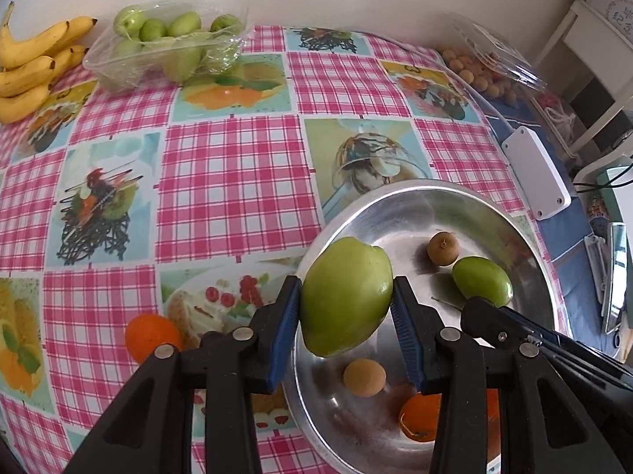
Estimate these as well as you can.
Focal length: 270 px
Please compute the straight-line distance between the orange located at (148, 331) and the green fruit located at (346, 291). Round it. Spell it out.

Eleven centimetres.

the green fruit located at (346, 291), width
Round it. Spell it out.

Four centimetres.

